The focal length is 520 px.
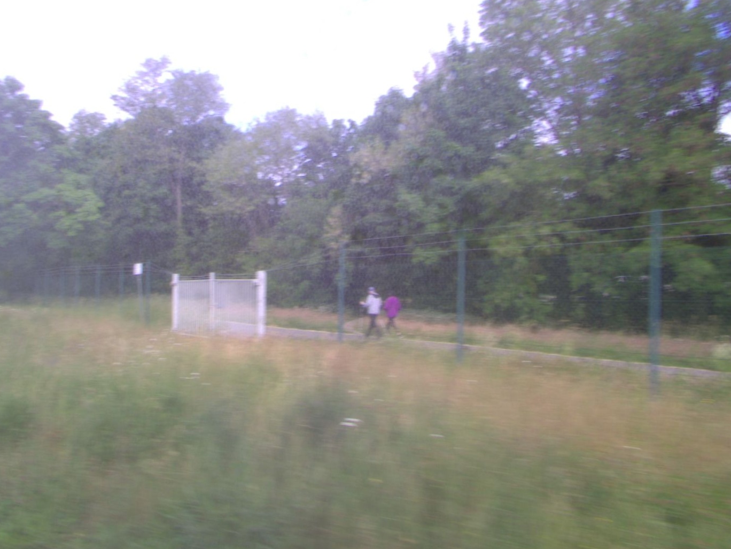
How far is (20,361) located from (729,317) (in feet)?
65.9

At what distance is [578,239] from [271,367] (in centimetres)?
1796

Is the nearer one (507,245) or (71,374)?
(71,374)

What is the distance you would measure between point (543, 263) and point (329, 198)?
12423 millimetres

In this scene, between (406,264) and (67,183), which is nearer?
(406,264)

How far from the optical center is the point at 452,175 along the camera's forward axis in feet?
71.4

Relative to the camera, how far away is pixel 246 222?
1473 inches

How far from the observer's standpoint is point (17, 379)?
5.33 metres

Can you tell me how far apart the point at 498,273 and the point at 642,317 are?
17.7 feet

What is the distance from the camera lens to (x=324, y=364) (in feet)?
20.9

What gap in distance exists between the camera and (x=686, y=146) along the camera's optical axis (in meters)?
14.9

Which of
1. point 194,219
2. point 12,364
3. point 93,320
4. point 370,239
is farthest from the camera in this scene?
point 194,219

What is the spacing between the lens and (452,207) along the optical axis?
20.8m

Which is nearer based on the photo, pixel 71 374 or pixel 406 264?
pixel 71 374

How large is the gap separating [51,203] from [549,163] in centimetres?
3068

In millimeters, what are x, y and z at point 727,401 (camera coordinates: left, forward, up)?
(-4714, 7343, -1600)

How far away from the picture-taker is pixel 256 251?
35692mm

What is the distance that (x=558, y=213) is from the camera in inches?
774

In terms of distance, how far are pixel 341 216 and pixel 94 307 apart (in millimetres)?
12343

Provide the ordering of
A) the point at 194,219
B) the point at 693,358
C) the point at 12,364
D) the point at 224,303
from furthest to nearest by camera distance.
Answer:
the point at 194,219
the point at 224,303
the point at 693,358
the point at 12,364

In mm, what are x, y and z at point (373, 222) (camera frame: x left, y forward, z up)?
(-328, 24582, 2317)

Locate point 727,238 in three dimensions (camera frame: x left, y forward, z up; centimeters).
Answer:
(-978, 1530, 93)

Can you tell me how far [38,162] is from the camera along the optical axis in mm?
29262
